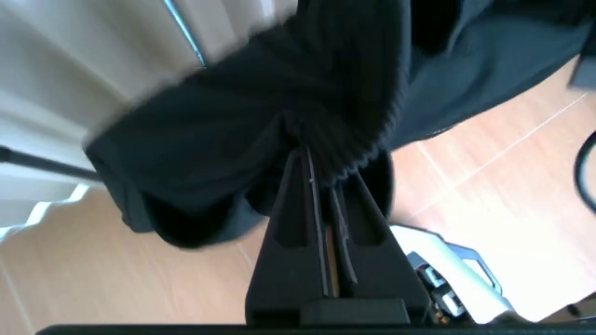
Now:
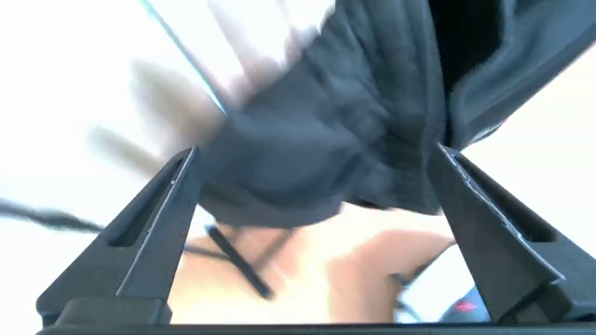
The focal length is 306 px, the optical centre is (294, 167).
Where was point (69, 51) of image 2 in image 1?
out of view
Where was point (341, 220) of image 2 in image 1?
hidden
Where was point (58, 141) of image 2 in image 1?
out of view
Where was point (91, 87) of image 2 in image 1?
out of view
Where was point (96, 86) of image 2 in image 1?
out of view
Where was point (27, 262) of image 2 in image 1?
out of view
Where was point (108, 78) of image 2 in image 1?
out of view
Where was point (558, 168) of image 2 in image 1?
[494, 175]
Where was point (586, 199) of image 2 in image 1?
[505, 206]
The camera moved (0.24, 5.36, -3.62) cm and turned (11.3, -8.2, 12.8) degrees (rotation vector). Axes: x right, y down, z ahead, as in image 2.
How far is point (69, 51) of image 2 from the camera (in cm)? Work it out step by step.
In image 1: out of view, so can't triangulate
Depth by eye ~ 55.3 cm
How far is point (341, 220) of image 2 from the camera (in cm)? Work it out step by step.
In image 1: hidden, so can't triangulate
Depth by eye ~ 123.6 cm
